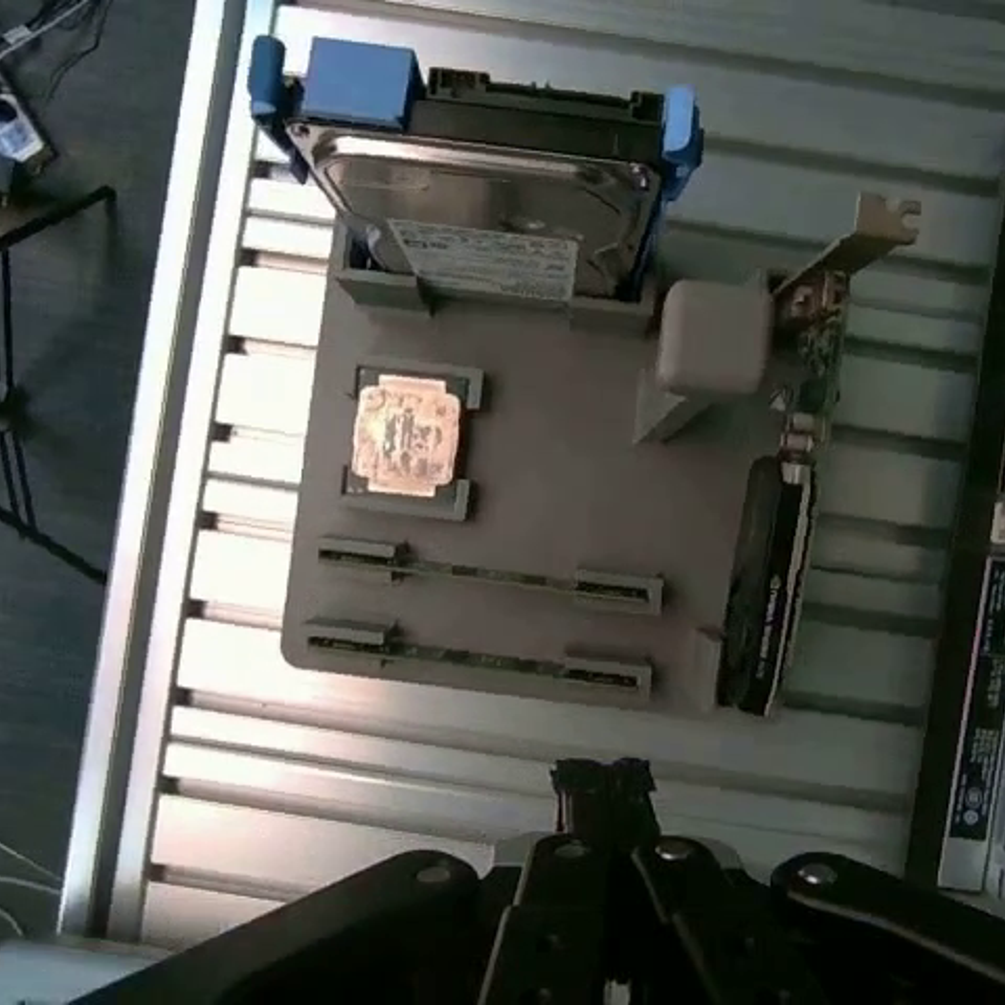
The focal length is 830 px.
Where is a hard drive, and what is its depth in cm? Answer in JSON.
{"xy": [472, 183], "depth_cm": 22.7}
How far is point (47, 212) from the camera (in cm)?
120.6
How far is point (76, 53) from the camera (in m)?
1.208
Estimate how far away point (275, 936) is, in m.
0.084
